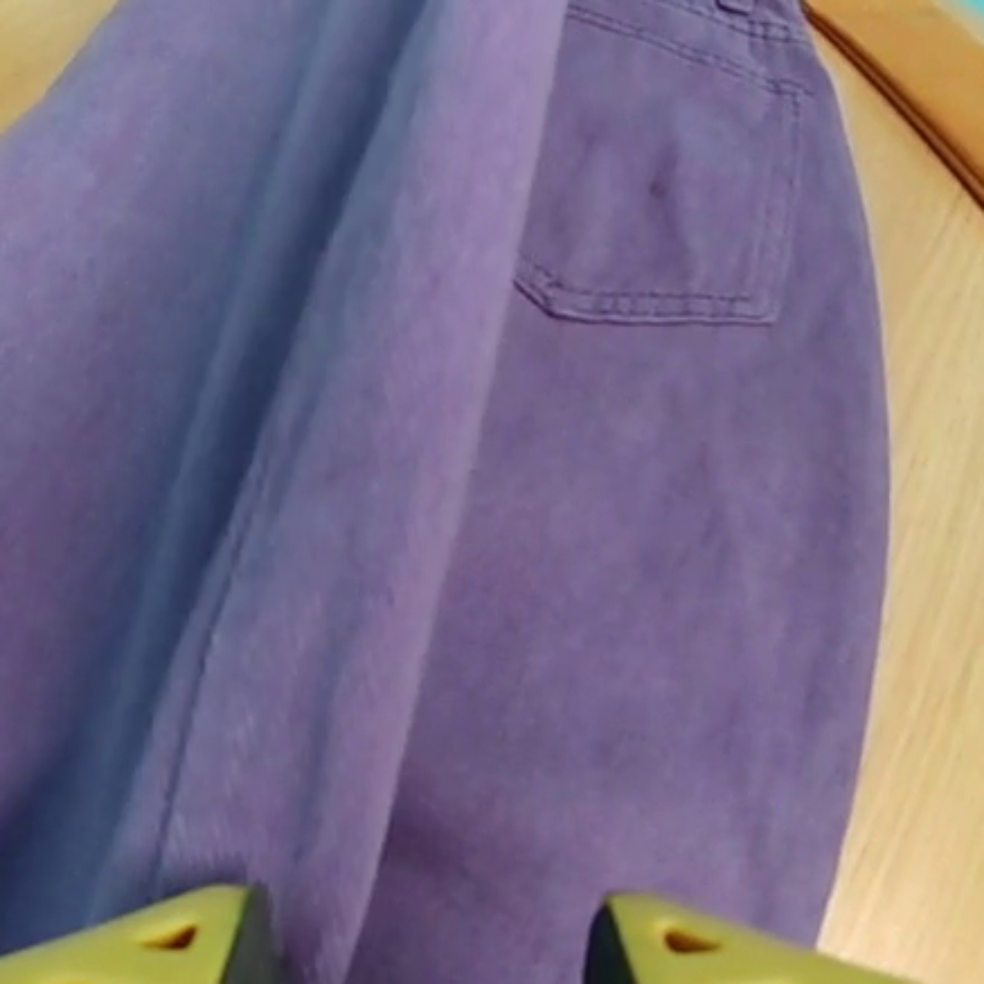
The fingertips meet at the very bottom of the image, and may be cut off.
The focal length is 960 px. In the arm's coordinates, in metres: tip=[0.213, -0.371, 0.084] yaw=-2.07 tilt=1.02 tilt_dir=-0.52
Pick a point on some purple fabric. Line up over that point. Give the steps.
Purple fabric: pixel (516, 514)
Spot straight below the gripper: (433, 955)
Gap right in the picture: about 0.017 m
Gap up in the picture: about 0.089 m
Picture right, in the arm's axes = (cos(yaw), sin(yaw)) = (cos(-2.07), sin(-2.07)) = (-0.479, -0.878)
Picture up, in the arm's axes = (-sin(yaw), cos(yaw)) = (0.878, -0.479)
Move = gap right * picture right + gap up * picture up = 0.017 * (-0.479, -0.878) + 0.089 * (0.878, -0.479) = (0.070, -0.058) m
Target = tip + move = (0.213, -0.371) + (0.070, -0.058) = (0.283, -0.429) m
Distance to move = sqrt(0.070^2 + (-0.058)^2) = 0.091 m
Already lined up (within 0.02 m)? 0.091 >= 0.02, so no
